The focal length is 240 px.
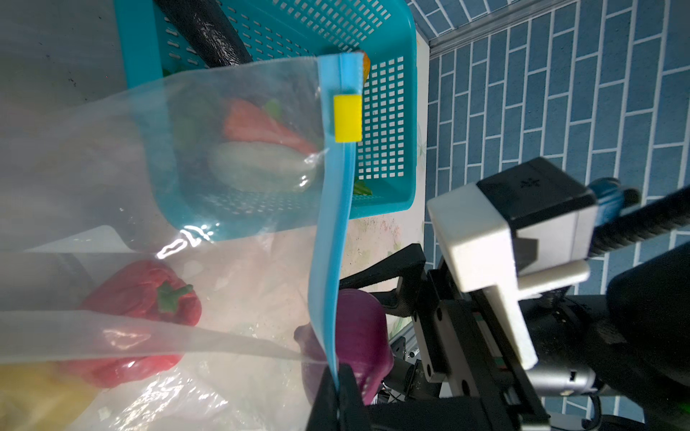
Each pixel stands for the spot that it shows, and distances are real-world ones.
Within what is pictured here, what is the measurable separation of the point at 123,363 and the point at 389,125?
0.40 meters

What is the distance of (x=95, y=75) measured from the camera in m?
0.19

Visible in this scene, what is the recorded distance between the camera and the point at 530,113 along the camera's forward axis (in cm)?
59.5

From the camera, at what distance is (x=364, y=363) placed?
12.6 cm

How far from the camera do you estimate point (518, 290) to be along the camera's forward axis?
0.09m

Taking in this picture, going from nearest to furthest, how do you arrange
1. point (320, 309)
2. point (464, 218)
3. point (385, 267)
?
point (464, 218), point (320, 309), point (385, 267)

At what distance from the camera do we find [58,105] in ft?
0.57

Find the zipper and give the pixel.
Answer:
[333,223]

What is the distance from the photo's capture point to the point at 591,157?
534 mm

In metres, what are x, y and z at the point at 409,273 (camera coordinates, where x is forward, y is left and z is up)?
(0.159, -0.048, -0.024)

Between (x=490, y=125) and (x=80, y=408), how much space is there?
86.1 cm

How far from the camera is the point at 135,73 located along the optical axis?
128 millimetres

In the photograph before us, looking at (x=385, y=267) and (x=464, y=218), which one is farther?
(x=385, y=267)

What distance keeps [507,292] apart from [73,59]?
307 millimetres

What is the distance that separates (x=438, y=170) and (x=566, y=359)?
704 millimetres

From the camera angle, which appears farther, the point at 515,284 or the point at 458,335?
the point at 458,335

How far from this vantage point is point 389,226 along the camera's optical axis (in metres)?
0.55

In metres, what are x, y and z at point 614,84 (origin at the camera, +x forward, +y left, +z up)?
(0.503, -0.577, 0.293)
